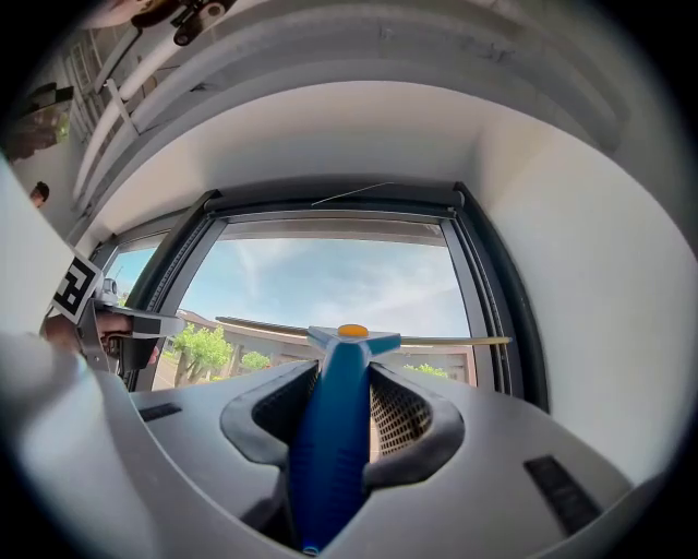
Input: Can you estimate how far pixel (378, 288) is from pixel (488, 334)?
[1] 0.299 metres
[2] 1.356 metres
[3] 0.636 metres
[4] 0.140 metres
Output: 1
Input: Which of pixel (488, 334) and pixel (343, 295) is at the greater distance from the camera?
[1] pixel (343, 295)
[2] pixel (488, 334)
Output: 1
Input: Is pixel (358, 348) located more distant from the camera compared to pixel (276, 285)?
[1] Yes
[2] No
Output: 2
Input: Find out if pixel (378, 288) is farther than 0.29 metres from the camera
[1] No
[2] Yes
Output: 2
